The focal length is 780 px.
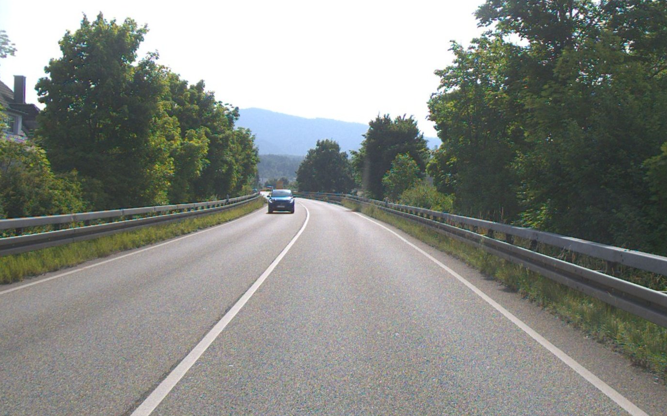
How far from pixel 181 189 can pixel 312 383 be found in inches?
1350

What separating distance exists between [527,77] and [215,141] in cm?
3162

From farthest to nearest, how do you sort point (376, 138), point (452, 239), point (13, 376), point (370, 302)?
point (376, 138) > point (452, 239) > point (370, 302) > point (13, 376)

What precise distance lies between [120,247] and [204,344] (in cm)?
1190

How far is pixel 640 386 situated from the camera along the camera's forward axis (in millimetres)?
6618

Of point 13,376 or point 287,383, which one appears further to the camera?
point 13,376

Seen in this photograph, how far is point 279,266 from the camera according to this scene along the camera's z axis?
678 inches

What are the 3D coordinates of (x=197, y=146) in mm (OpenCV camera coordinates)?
(-7152, -3109, 41394)

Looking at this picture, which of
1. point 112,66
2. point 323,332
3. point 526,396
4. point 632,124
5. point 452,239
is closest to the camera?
point 526,396

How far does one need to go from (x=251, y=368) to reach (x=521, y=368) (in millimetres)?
2541

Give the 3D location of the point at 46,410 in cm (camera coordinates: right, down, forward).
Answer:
(-214, 145, 598)

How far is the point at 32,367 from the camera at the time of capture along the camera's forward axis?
7.42m

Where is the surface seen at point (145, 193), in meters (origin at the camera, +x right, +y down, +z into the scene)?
(-7.48, -0.58, 31.53)

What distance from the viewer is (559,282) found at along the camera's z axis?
417 inches

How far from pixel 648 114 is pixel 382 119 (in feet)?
172

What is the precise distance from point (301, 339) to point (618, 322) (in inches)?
138

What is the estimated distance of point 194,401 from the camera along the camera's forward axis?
20.7 ft

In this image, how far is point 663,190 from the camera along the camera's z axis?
12011mm

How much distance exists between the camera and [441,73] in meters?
28.8

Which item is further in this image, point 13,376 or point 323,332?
point 323,332

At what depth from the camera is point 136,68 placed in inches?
1163

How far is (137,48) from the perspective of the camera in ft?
96.8

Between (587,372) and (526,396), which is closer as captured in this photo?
(526,396)
